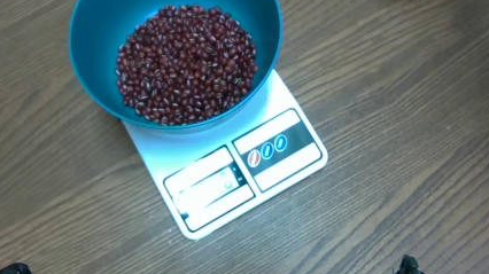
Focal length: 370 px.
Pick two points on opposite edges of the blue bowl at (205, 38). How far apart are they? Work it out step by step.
Physical span ≈ 16.6 cm
Edges: (69, 38), (281, 38)
Apparent span = 281 - 69 = 212 px
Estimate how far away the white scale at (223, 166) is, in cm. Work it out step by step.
Physical span ≈ 15.2 cm
Edges: (156, 185), (298, 104)
Apparent span = √((298 - 156)² + (185 - 104)²) = 163 px
Distance = focal length × physical span / apparent span = 370 × 15.2 / 163 = 34.5 cm
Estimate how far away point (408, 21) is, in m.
0.392
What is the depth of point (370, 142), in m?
0.360
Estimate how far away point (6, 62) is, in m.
0.405
